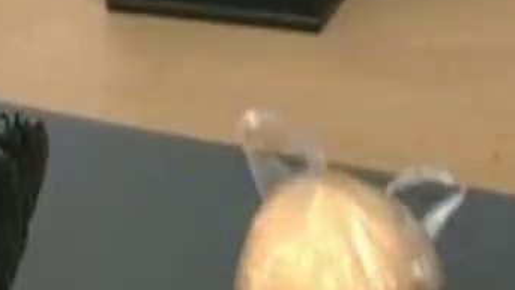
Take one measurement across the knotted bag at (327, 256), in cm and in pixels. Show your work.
True size: about 8.5 cm
Edges: (240, 252), (438, 262)
Size in the image = sqrt((438 - 240)^2 + (262 - 252)^2) = 198 px
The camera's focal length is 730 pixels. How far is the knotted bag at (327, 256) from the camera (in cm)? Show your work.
Distance = focal length * true size / size in the image = 730 * 8.5 / 198 = 31.3 cm
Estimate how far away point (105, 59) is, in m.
0.560
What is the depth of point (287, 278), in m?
0.290
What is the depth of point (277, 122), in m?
0.471
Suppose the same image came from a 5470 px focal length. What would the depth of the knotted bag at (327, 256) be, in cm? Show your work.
Distance = focal length * true size / size in the image = 5470 * 8.5 / 198 = 234.8 cm
